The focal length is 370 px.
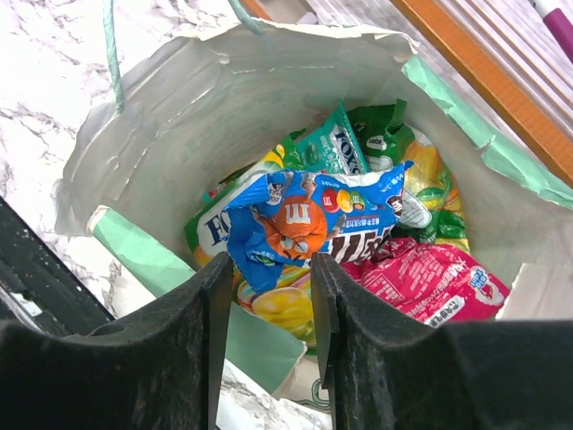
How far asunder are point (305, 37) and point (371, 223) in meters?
0.096

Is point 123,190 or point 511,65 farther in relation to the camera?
point 511,65

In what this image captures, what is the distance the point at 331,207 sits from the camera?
0.598 feet

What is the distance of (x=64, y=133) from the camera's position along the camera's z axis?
1.388 ft

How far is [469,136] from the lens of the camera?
0.168 metres

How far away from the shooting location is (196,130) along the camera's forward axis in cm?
22.8

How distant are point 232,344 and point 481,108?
0.386 m

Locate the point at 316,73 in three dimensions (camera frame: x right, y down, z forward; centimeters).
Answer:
(1.7, -8.1, 20.9)

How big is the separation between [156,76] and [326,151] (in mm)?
130

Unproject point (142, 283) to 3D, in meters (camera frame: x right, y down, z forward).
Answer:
(-0.062, 0.030, 0.158)

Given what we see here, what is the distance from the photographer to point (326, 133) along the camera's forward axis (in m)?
0.259

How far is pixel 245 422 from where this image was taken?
1.238 feet

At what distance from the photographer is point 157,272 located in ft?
0.509

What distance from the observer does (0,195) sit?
16.47 inches

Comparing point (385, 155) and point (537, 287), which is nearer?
point (537, 287)

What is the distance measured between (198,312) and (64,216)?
0.097 metres

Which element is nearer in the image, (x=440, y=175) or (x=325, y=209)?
(x=325, y=209)

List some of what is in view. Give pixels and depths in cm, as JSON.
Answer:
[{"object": "pink packet", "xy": [431, 280], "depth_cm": 21.5}, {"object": "snacks", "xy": [361, 223], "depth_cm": 19.1}, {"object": "blue packet", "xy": [315, 213], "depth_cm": 17.8}]
